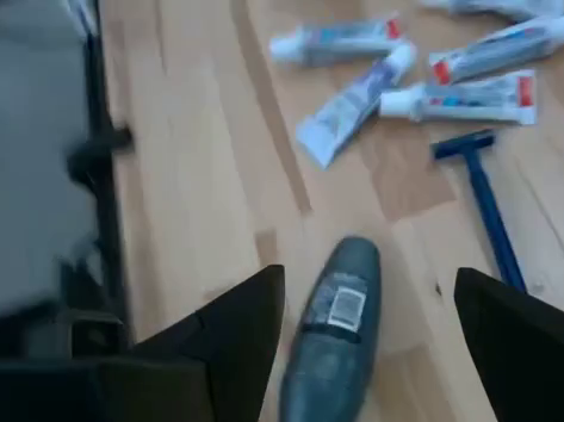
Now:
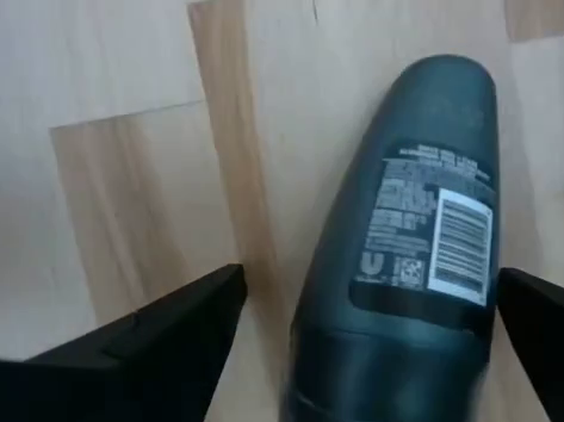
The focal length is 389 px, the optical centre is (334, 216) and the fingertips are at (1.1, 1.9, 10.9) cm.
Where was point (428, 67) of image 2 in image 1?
[345, 241]
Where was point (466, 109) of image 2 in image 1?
[357, 256]
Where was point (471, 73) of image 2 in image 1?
[361, 242]
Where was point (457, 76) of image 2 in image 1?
[354, 244]
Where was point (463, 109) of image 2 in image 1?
[355, 256]
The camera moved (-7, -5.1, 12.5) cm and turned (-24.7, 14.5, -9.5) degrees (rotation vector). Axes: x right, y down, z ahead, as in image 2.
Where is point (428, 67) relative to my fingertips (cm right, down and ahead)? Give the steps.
Match in image 1: (345, 241)
Lens distortion: small
With the camera's turn undone = (345, 241) rotated by (24.7, -14.5, 9.5) degrees = (251, 57)
Parallax in x = 251 - 428 = -177 px
Pixels from centre = 251 - 334 = -83 px
Depth = (focal length * move right - pixels from centre * move ahead) / parallax = (389 * (-7) - (-83) * 12.5) / (-177) = (-2723 - (-1037.5)) / (-177) = -1685.5 / (-177) = 9.5 cm
Right of the camera = (x - centre x) * depth / focal length = (428 - 334) * 9.5 / 389 = 2.3 cm
Down from the camera = (y - centre y) * depth / focal length = (67 - 216) * 9.5 / 389 = -3.6 cm
From the fingertips = (right, down, depth) - fingertips = (2.3, -3.6, 9.5) - (1.1, 1.9, 10.9) = (1.2, -5.5, -1.4) cm
Would closing now pinch that exact spot? no
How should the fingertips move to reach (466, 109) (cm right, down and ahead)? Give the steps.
Match in image 1: (357, 256)
Lens distortion: small
With the camera's turn undone = (357, 256) rotated by (24.7, -14.5, 9.5) degrees = (262, 77)
Parallax in x = 262 - 466 = -204 px
Pixels from centre = 262 - 334 = -72 px
Depth = (focal length * move right - pixels from centre * move ahead) / parallax = (389 * (-7) - (-72) * 12.5) / (-204) = (-2723 - (-900)) / (-204) = -1823 / (-204) = 8.9 cm
Right of the camera = (x - centre x) * depth / focal length = (466 - 334) * 8.9 / 389 = 3.0 cm
Down from the camera = (y - centre y) * depth / focal length = (109 - 216) * 8.9 / 389 = -2.4 cm
From the fingertips = (right, down, depth) - fingertips = (3.0, -2.4, 8.9) - (1.1, 1.9, 10.9) = (1.9, -4.3, -2.0) cm
Would closing now pinch that exact spot? no
